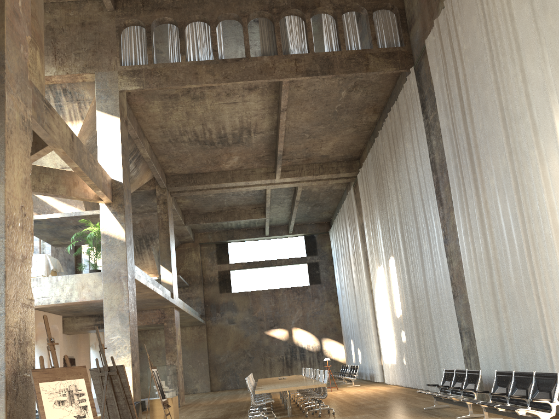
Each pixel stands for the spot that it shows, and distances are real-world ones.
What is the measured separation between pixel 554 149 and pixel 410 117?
662 centimetres

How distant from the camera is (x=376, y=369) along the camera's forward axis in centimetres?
1938

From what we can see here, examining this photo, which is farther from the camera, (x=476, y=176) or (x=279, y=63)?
(x=279, y=63)

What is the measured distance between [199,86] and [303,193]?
37.6 feet

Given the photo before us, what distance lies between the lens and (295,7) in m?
14.2

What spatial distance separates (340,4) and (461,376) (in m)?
10.5

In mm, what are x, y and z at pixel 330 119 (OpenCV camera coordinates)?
(1779, -3070, 17200)

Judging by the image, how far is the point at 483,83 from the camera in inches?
379

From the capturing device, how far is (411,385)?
584 inches

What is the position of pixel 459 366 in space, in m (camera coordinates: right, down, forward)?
(4.35, 3.78, 11.25)

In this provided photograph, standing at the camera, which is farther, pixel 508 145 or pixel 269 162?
pixel 269 162

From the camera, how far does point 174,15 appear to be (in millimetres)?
13986

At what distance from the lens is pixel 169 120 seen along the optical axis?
52.8ft

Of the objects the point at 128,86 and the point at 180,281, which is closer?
the point at 128,86

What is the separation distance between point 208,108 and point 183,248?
14606 mm

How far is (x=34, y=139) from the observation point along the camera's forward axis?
31.0 feet

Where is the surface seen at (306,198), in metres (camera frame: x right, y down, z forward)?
(1.40, -0.55, 24.91)

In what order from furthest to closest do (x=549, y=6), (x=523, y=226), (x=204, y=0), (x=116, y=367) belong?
(x=204, y=0), (x=523, y=226), (x=549, y=6), (x=116, y=367)

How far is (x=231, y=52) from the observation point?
20267 millimetres

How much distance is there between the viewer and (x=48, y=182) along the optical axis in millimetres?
11360

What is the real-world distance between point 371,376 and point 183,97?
13562mm

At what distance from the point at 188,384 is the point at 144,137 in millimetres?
15563

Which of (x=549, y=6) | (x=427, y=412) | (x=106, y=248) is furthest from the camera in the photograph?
(x=106, y=248)
